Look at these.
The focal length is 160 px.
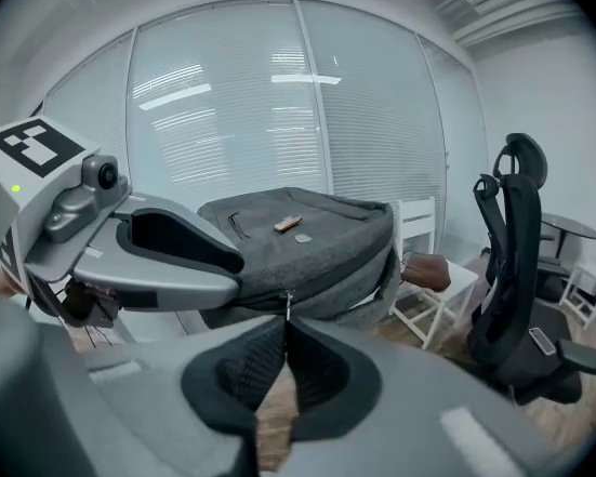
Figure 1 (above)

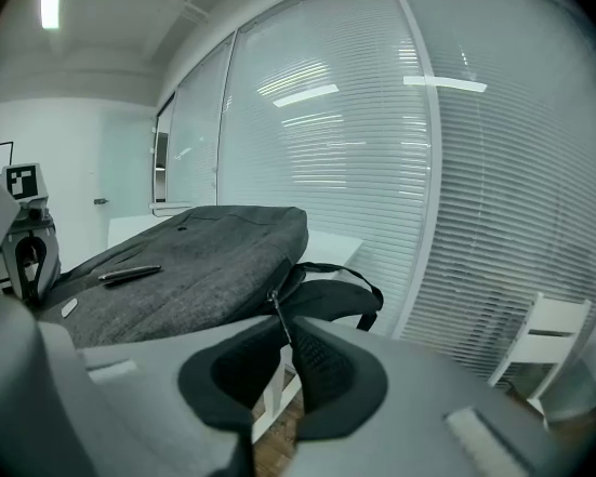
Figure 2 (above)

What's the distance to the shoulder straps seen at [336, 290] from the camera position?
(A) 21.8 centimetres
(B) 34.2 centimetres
(A)
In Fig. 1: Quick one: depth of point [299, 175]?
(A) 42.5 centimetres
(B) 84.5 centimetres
(B)
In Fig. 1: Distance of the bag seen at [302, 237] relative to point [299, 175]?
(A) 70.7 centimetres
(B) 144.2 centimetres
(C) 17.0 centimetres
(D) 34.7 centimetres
(A)
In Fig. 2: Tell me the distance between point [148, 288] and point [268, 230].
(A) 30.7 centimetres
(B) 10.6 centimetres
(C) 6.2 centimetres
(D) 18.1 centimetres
(D)
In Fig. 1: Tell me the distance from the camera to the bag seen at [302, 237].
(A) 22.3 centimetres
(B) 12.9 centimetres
(A)
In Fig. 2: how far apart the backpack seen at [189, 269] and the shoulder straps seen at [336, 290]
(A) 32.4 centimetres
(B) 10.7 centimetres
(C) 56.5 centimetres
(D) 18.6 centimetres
(D)
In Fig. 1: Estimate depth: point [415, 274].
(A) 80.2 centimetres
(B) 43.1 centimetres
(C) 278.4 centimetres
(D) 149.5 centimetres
(A)
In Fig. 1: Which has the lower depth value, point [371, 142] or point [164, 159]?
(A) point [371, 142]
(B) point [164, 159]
(B)
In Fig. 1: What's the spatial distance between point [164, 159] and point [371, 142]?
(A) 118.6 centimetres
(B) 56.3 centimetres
(A)
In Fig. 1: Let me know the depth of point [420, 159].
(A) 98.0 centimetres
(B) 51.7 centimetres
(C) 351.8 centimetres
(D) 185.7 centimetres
(A)
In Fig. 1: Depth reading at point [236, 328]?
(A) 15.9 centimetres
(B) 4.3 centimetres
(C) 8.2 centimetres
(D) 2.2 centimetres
(C)
